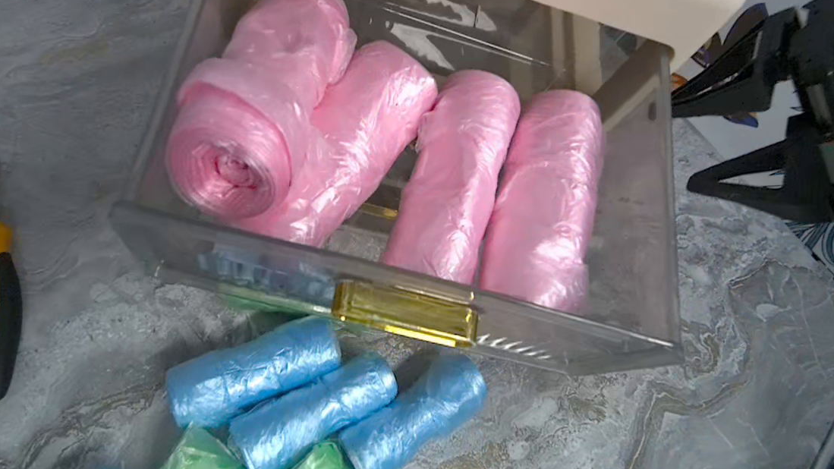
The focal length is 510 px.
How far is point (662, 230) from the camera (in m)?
0.187
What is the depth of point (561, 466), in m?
0.367
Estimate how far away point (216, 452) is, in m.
0.286
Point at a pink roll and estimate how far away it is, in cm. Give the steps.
Pixel: (470, 123)
Edges: (417, 162), (496, 184)
Apparent span = √((496 − 417)² + (184 − 162)²) = 82 px
Real span ≈ 3.3 cm
Distance = focal length × real span / apparent span = 510 × 3.3 / 82 = 20.5 cm
